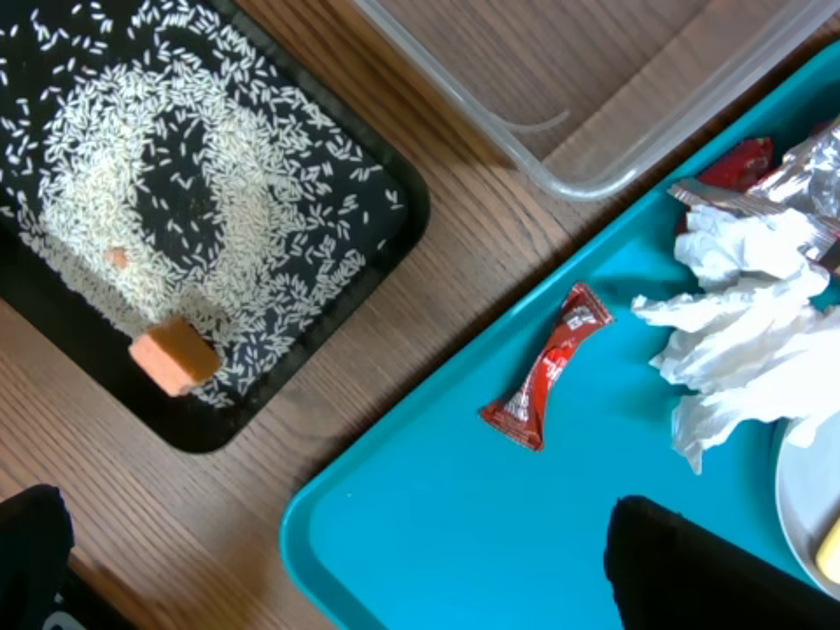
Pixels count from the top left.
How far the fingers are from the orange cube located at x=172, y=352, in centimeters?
21.2 centimeters from the fingertips.

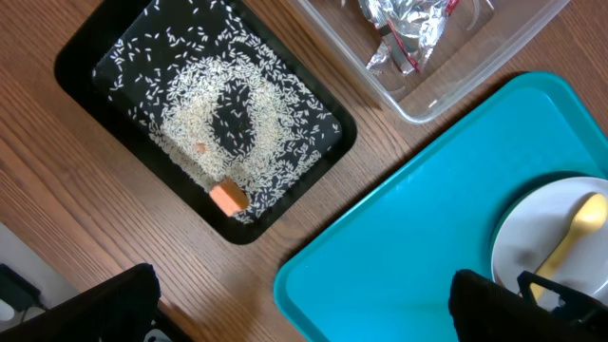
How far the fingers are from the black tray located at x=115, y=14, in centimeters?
34.3 centimeters from the fingertips.

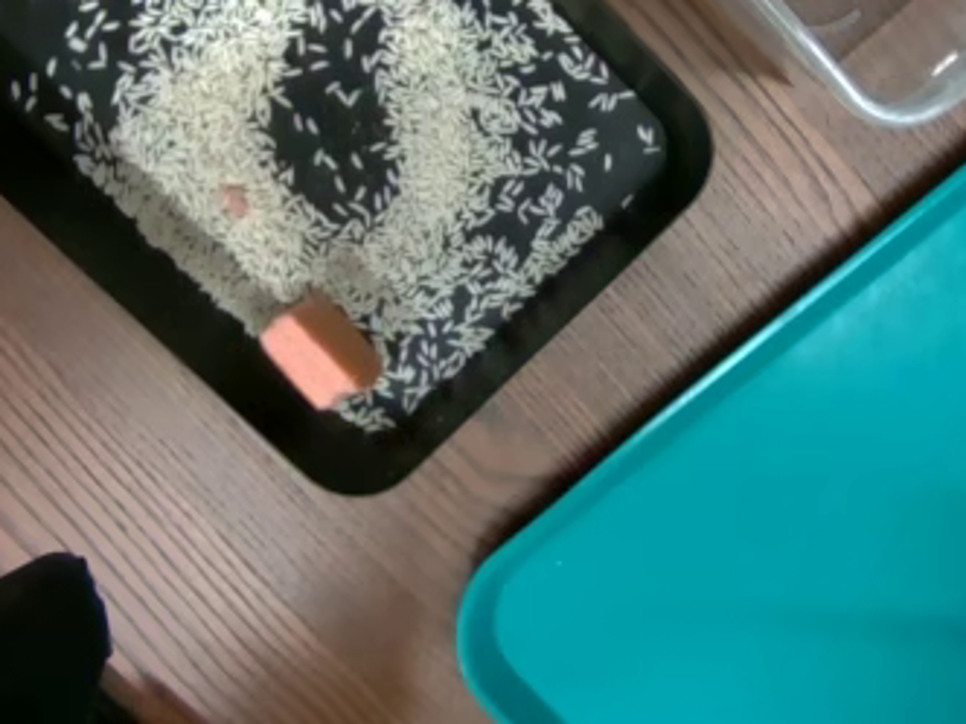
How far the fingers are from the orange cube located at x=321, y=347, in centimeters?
24.1 centimeters from the fingertips.

